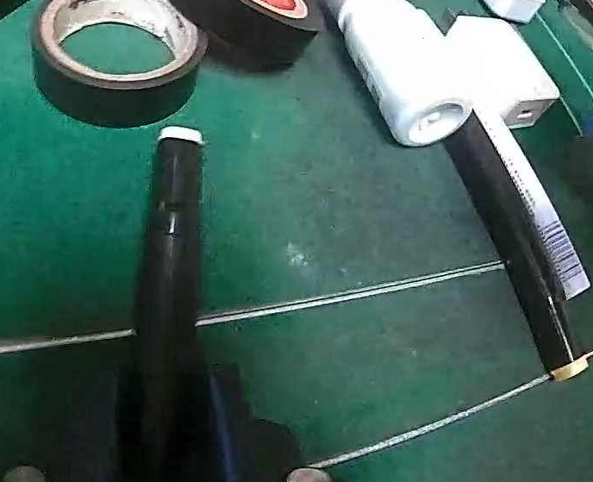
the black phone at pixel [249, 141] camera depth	black phone not visible
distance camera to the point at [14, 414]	109 mm
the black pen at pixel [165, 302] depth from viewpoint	126 mm
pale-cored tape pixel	[118, 52]
